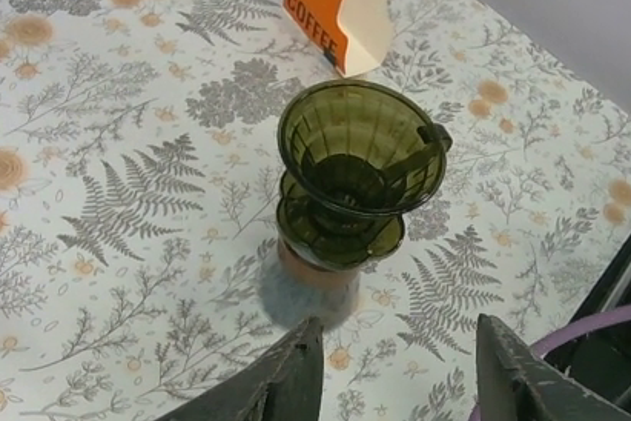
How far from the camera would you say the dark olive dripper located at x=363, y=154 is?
Approximately 421 mm.
